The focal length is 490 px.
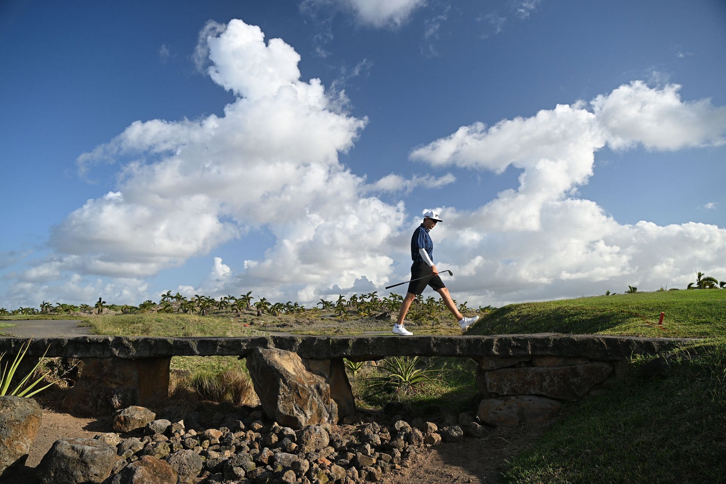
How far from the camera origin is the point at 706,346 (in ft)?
18.5

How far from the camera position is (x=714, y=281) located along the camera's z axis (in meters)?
23.9

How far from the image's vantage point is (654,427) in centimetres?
471

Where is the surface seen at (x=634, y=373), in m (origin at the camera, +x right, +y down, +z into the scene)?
(3.27, 1.59, 5.86)

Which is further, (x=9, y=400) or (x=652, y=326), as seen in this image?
(x=652, y=326)

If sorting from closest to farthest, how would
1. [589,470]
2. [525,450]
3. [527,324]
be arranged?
[589,470] < [525,450] < [527,324]

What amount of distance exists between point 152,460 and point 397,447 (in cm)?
264

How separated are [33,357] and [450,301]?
6.78 metres

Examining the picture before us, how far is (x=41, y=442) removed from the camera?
6.14 meters

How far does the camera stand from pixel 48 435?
6.39m

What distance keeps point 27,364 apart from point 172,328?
1256 centimetres

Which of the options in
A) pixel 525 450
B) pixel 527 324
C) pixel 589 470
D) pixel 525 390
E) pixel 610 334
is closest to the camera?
pixel 589 470

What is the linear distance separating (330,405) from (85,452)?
9.35 ft

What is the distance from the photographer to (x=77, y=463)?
5.02m

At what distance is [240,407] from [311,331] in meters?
17.4

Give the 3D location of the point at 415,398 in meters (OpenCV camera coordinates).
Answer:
(0.86, 2.54, 7.89)

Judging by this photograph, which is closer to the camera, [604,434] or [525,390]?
[604,434]

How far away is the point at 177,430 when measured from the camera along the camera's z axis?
6113mm

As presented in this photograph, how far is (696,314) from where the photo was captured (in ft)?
31.9

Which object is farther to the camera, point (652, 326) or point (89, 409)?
point (652, 326)

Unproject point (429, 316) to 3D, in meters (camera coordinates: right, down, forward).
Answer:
(5.34, 5.97, 38.88)

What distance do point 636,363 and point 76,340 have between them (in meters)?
7.70

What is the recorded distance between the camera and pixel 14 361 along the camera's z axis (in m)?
7.57
